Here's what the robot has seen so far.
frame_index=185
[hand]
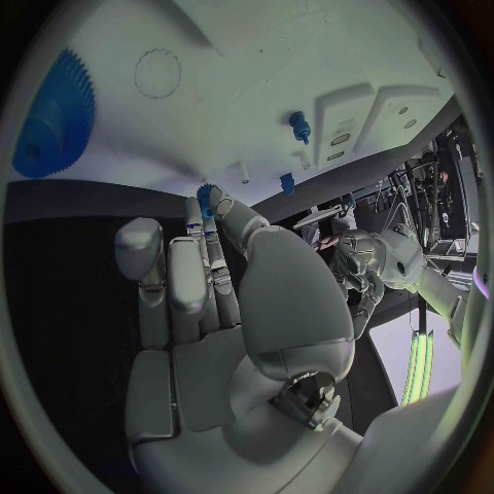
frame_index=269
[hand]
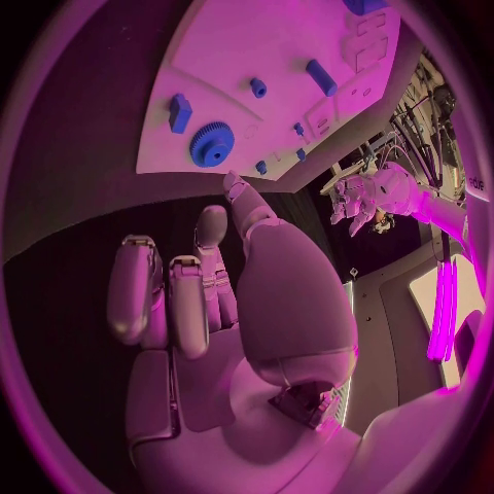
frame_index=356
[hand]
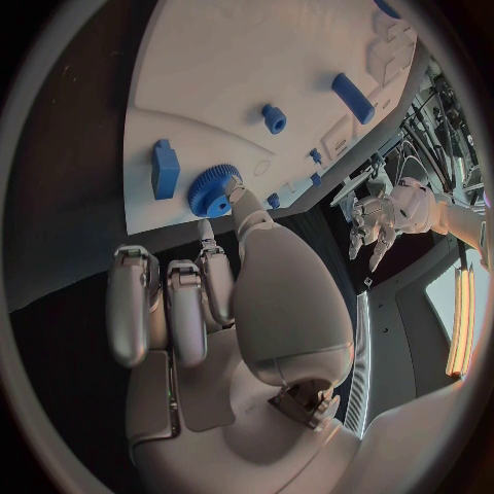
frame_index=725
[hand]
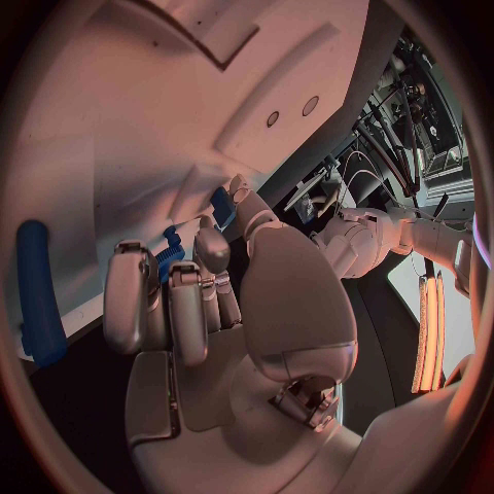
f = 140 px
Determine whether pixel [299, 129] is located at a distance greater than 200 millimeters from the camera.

No

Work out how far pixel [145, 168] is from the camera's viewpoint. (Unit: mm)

60

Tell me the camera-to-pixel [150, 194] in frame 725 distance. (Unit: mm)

78

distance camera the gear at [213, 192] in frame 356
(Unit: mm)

122

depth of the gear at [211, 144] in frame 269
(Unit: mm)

144

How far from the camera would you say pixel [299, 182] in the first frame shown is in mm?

236

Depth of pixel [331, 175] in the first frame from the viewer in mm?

244

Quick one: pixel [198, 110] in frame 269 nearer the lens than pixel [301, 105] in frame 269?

Yes

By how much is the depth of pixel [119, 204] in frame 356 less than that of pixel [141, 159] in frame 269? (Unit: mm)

33

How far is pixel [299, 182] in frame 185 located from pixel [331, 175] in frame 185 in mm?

88

